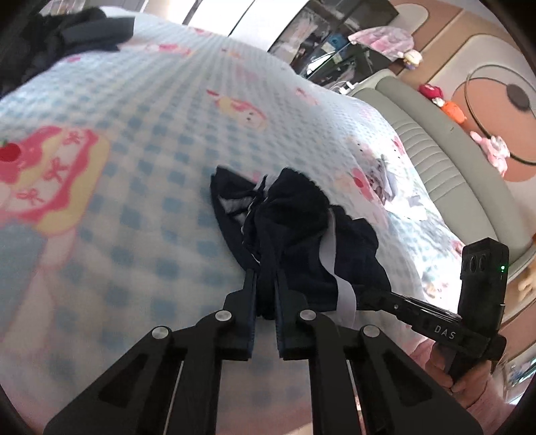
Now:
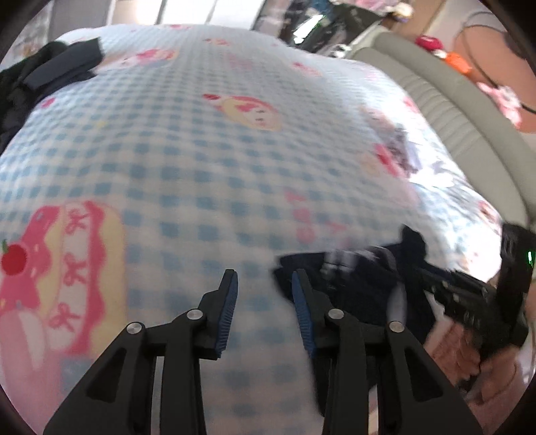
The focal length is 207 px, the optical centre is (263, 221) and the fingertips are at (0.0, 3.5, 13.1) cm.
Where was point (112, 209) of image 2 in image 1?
[106, 138]
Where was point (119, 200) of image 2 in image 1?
[113, 135]
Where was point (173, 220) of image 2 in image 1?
[151, 161]
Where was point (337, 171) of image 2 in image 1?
[309, 175]
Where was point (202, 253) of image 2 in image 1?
[166, 190]
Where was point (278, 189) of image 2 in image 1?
[248, 169]
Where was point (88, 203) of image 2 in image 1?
[87, 131]
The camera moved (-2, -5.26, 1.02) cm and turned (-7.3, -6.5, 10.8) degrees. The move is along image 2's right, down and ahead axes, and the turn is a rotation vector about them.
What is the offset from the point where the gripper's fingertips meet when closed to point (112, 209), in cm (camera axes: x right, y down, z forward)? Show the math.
Same point in image 1: (106, 138)
Lens distortion: too large to triangulate
Depth by eye: about 12.4 cm
Right of the camera: about -11.2 cm
Down from the camera: about -0.9 cm
From the fingertips = (right, down, depth) - fingertips = (-11.2, -0.9, 12.4) - (0.0, 3.5, 13.1) = (-11.2, -4.4, -0.7) cm
Would the fingertips close on that exact spot? no
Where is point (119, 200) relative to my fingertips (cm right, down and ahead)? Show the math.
Same point in image 1: (113, 135)
Lens distortion: too large to triangulate
Depth by eye: about 13.1 cm
Right of the camera: about -11.1 cm
Down from the camera: about -1.6 cm
From the fingertips = (right, down, depth) - fingertips = (-11.1, -1.6, 13.1) - (0.0, 3.5, 13.1) = (-11.1, -5.1, 0.0) cm
Would the fingertips close on that exact spot? no
